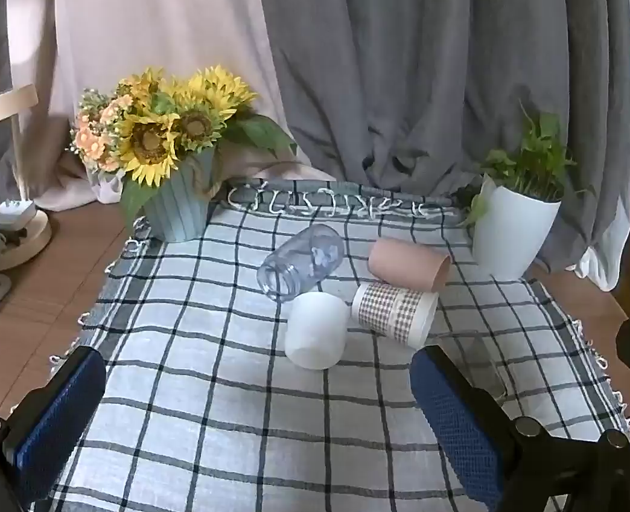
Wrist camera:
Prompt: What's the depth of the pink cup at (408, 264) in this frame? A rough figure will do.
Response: 19 inches

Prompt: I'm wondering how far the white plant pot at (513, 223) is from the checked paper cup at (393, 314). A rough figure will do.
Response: 10 inches

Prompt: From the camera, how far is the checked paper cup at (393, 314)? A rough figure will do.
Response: 16 inches

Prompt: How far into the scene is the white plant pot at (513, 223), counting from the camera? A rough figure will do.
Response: 20 inches

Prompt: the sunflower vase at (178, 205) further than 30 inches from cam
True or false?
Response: False

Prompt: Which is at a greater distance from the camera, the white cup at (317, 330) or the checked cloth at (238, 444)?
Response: The white cup

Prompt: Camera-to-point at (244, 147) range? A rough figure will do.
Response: 25 inches

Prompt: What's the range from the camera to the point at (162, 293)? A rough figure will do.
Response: 18 inches

